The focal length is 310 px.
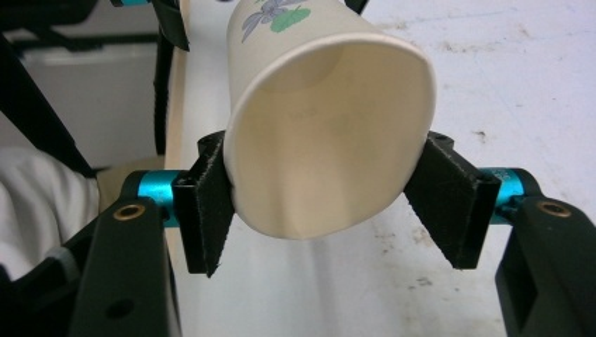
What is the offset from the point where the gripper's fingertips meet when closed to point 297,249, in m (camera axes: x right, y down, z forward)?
(-0.009, 0.050, 0.099)

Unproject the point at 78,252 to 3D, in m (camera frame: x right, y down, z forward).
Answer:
(-0.049, 0.019, 0.068)

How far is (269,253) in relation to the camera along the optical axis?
21.0 centimetres

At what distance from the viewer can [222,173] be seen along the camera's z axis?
87 millimetres

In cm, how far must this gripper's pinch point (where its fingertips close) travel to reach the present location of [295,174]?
1.1

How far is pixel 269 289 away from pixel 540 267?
0.537ft

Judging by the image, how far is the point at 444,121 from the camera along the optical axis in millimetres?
274

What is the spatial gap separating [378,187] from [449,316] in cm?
13.2

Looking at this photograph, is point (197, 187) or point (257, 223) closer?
point (197, 187)

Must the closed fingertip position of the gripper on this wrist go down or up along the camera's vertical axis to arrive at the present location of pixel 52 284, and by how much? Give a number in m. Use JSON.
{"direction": "down", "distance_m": 0.018}

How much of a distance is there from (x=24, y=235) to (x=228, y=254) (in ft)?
0.580

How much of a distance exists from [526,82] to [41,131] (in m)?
0.594

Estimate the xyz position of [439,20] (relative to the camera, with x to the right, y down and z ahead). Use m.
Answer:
(0.167, -0.175, 0.359)

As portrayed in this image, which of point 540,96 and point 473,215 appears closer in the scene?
point 473,215

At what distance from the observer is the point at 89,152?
106.7 cm

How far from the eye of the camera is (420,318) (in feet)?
0.615

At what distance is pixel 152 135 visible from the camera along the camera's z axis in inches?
43.60

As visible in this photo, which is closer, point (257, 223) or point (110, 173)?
point (257, 223)

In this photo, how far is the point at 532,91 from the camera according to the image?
0.967 feet

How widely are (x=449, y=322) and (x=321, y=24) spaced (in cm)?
19.2

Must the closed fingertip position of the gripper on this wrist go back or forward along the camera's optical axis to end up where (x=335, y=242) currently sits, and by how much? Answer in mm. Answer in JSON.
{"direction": "forward", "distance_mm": 101}

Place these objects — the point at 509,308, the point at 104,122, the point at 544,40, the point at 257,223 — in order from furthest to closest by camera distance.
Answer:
1. the point at 104,122
2. the point at 544,40
3. the point at 257,223
4. the point at 509,308

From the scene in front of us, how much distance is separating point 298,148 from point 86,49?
65.13 inches

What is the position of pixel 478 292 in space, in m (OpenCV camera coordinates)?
(0.117, 0.080, 0.195)

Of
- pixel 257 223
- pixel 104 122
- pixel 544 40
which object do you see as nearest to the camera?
pixel 257 223

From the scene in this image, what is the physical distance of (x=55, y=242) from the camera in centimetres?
25.6

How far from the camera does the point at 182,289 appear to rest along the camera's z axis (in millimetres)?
197
